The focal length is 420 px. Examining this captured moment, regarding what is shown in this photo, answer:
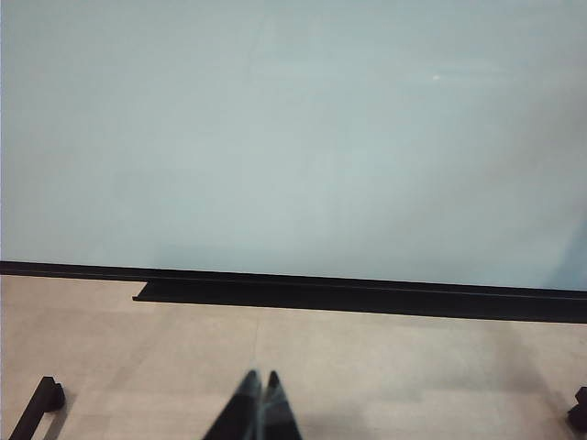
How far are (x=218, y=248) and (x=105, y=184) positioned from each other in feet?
0.588

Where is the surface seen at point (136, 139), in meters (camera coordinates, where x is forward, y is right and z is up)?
(0.534, -0.211, 0.104)

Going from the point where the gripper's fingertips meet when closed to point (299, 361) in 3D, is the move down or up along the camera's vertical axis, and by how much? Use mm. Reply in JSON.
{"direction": "down", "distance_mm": 137}

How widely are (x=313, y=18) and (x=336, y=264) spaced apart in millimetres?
342

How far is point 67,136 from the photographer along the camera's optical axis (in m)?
0.534

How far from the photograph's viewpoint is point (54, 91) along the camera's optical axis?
0.503 meters

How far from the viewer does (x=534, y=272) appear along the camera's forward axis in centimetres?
63.2

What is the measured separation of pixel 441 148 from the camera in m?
0.526

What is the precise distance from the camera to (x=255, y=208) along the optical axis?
23.05 inches

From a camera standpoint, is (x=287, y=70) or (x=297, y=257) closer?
(x=287, y=70)

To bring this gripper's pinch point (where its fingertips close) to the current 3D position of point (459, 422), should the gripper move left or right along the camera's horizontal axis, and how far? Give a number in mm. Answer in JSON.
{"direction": "right", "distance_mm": 184}

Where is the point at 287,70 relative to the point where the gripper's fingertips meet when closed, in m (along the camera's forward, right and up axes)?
(0.385, -0.007, 0.212)

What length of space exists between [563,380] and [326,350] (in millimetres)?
290

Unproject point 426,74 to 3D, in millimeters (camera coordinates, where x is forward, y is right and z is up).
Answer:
(477, 143, 167)

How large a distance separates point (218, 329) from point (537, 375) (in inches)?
15.95

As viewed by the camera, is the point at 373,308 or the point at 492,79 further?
the point at 373,308

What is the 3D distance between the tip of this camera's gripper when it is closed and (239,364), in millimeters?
446

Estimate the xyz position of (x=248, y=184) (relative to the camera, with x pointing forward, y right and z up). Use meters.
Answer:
(0.564, -0.072, 0.049)

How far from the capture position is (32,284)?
2.011ft

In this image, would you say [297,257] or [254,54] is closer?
[254,54]

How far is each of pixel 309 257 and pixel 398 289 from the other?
0.143 metres

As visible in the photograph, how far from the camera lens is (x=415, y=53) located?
466 millimetres

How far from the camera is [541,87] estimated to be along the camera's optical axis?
0.482 meters

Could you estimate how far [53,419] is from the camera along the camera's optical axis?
448 mm

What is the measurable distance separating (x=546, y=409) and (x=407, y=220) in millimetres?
276
